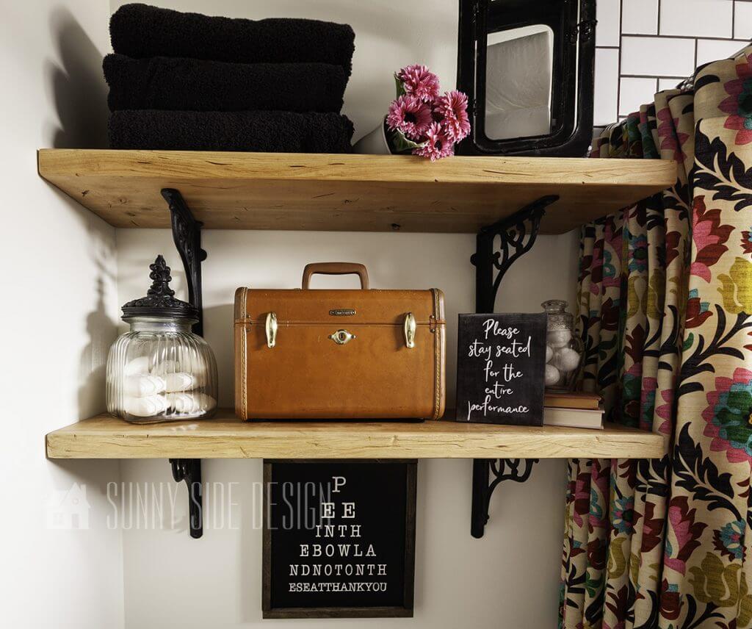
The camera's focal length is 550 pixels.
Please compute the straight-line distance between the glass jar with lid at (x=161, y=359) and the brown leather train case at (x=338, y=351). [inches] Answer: I get 11.0 in.
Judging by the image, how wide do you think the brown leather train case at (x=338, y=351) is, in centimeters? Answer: I'd estimate 32.4 cm.
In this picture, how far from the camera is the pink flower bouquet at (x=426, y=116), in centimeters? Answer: The pink flower bouquet at (x=426, y=116) sits about 79.3 cm away.
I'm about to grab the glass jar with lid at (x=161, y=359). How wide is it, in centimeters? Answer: The glass jar with lid at (x=161, y=359): about 16.9 cm.
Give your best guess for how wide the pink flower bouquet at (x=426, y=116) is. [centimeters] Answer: Roughly 12.6 cm.
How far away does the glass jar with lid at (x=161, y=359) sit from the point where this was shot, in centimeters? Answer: The glass jar with lid at (x=161, y=359) sits about 85.6 cm away.
